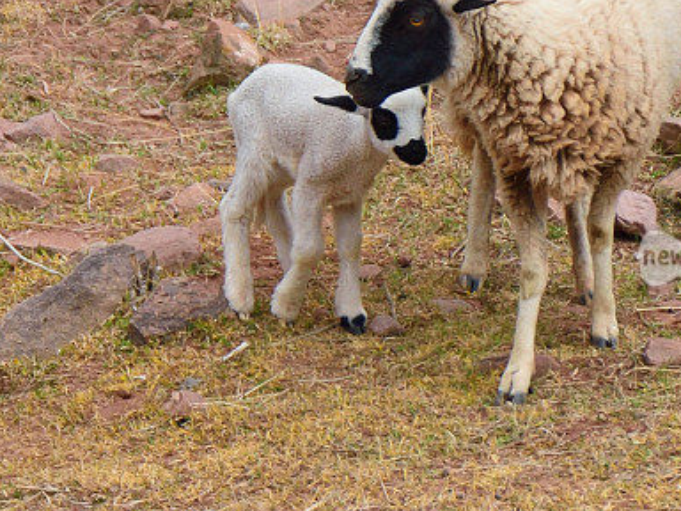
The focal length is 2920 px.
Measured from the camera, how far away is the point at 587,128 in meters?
11.7

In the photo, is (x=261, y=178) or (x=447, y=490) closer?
(x=447, y=490)

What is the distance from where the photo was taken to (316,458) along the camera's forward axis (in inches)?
441

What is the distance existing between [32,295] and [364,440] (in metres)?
3.25

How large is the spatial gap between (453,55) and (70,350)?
9.45 feet

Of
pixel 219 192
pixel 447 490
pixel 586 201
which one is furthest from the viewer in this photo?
pixel 219 192

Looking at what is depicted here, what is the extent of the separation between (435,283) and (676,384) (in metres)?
2.94

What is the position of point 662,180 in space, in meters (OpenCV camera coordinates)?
(1.71, -0.40, 15.50)

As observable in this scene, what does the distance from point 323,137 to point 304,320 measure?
55.0 inches

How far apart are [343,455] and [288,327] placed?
92.8 inches

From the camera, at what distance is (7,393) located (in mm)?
12967

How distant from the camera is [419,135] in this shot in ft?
38.5

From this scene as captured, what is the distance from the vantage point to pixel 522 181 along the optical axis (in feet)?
39.9

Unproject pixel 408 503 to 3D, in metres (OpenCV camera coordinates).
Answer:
(0.24, 0.87, 10.32)

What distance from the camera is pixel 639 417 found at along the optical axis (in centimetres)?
1128

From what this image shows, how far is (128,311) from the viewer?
1385cm

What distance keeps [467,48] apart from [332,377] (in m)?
1.85

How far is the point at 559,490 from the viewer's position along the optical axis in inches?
405

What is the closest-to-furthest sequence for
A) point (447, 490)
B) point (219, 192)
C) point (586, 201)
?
point (447, 490) < point (586, 201) < point (219, 192)

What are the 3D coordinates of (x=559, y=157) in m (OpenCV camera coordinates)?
(0.89, -0.40, 11.81)

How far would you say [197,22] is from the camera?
20.0 meters

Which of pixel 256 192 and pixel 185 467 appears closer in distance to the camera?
pixel 185 467

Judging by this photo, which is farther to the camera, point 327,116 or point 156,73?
point 156,73
